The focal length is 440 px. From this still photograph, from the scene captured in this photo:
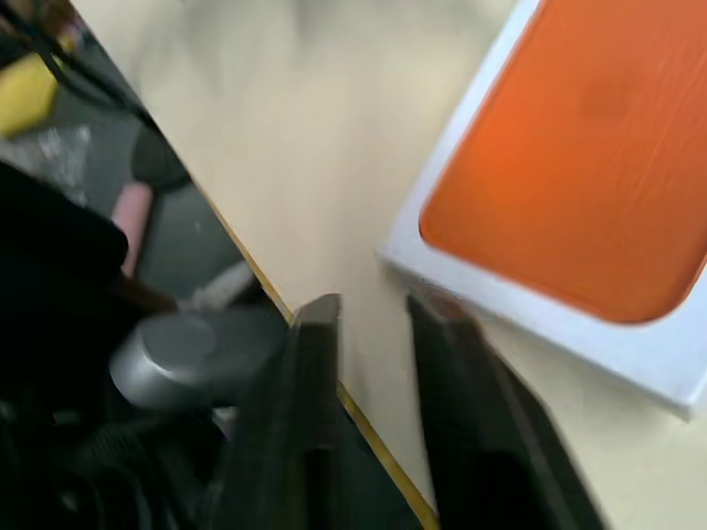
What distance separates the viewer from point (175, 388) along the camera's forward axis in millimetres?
377

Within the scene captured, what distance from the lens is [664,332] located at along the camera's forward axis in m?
0.088

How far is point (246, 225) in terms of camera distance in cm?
20.7

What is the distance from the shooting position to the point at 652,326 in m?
0.090

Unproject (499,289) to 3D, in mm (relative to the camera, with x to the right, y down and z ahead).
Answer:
(38, 6, 108)

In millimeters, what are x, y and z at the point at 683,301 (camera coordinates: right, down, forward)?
(69, 8, 88)

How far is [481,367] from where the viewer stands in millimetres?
68

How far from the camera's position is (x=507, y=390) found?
0.066 m

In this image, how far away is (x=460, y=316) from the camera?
79 millimetres

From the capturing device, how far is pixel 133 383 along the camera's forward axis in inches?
14.67

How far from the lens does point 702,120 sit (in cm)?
9.7
